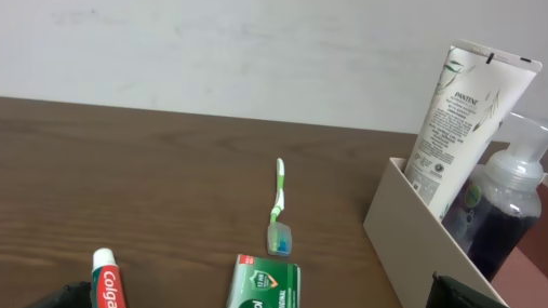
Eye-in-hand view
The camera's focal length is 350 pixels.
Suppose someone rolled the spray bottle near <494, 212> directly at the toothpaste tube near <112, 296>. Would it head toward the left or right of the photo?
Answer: left
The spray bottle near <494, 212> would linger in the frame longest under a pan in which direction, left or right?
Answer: right
